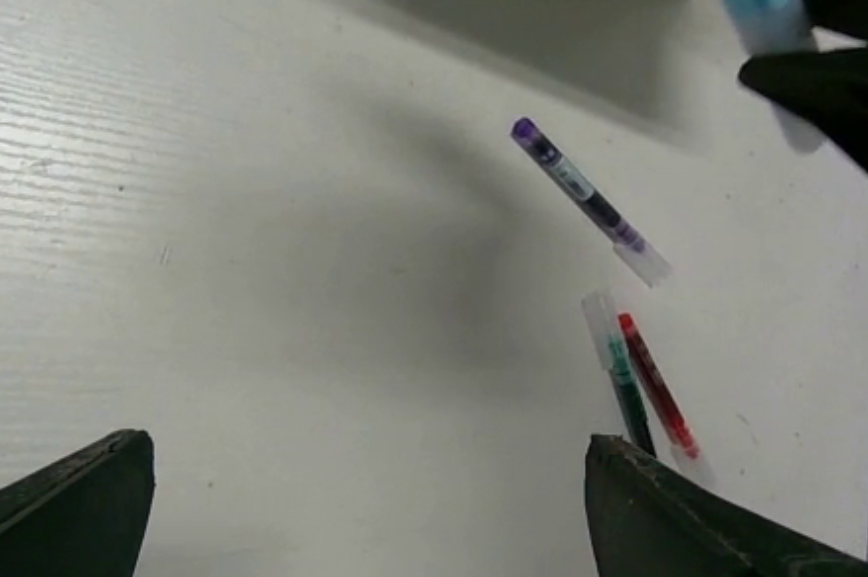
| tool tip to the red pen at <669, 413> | 36 centimeters |
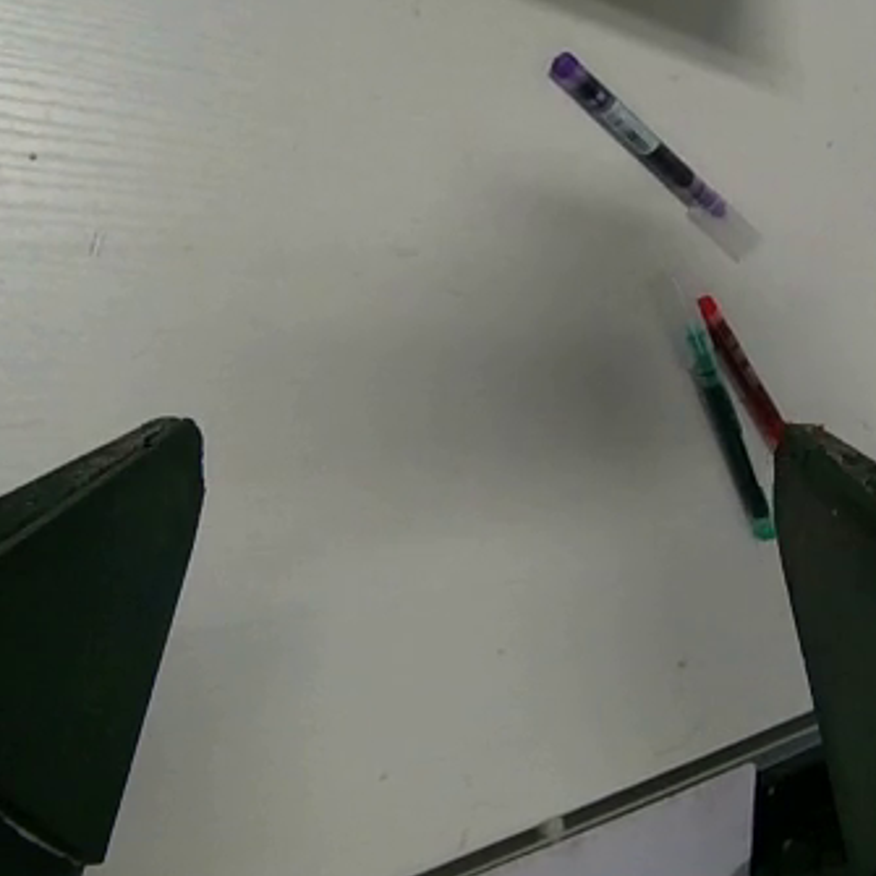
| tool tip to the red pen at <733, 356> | 33 centimeters |
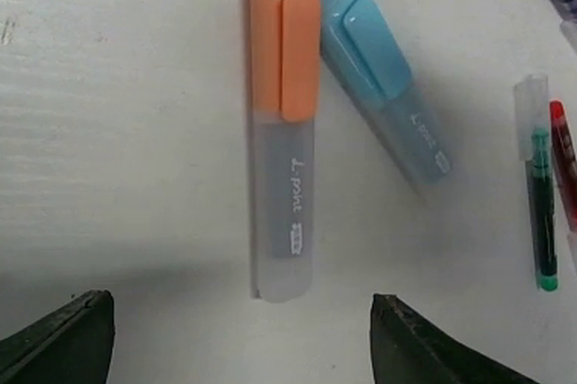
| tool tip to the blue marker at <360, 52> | 11 centimeters |
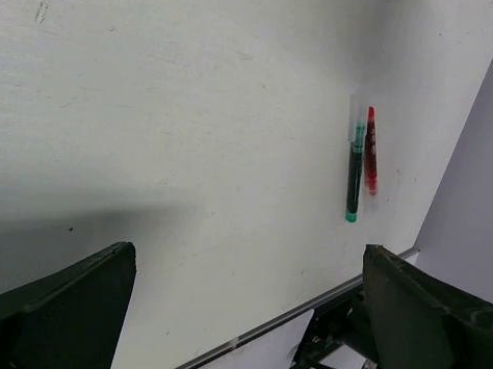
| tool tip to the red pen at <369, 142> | 25 centimeters |
